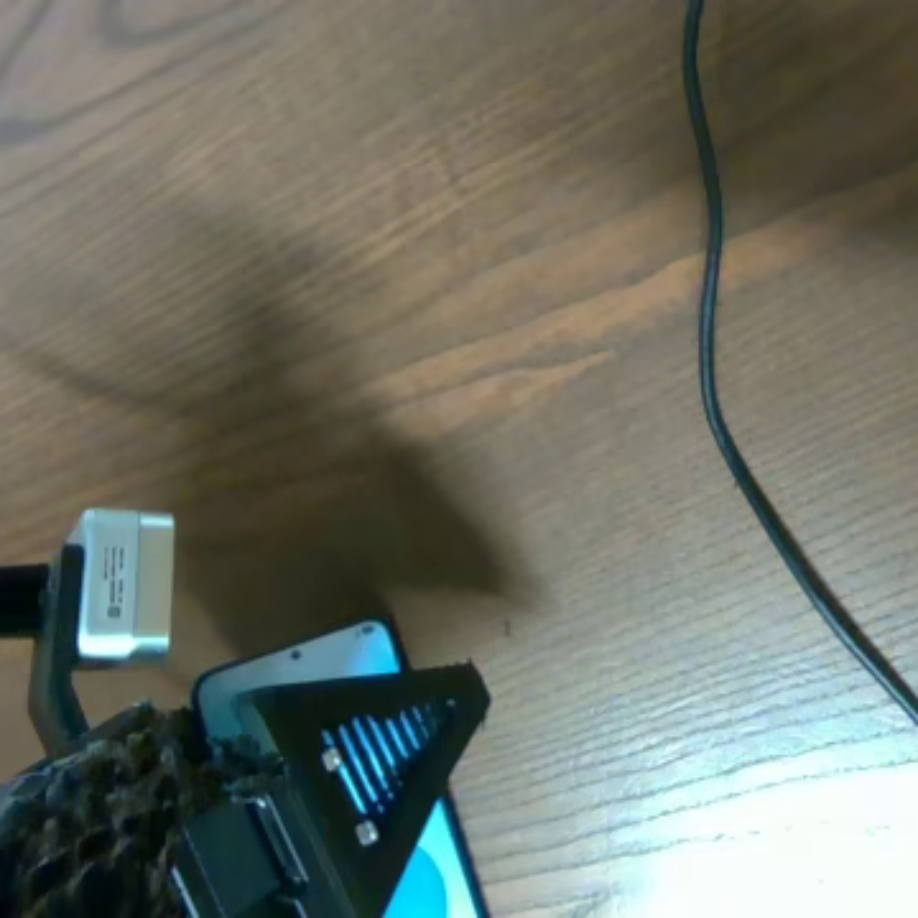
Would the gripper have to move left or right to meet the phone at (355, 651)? left
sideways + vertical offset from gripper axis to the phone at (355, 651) left: 8 cm, then down: 13 cm
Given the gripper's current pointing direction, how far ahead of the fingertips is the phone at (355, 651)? 18 cm
